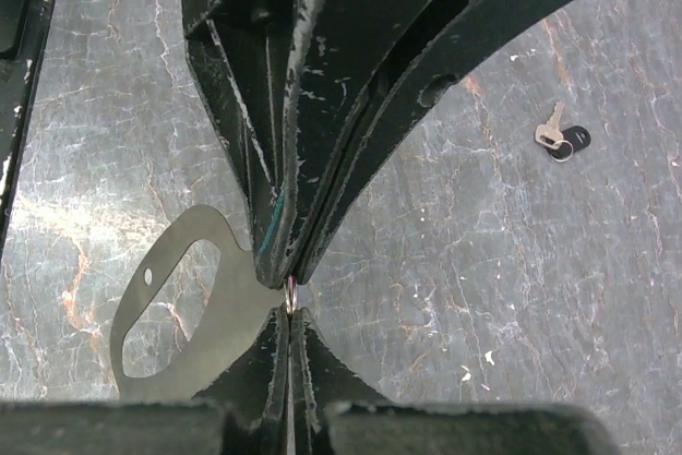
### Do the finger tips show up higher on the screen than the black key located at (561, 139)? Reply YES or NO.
NO

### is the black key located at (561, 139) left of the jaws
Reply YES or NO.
NO

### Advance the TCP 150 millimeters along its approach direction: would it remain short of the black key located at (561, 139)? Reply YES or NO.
YES

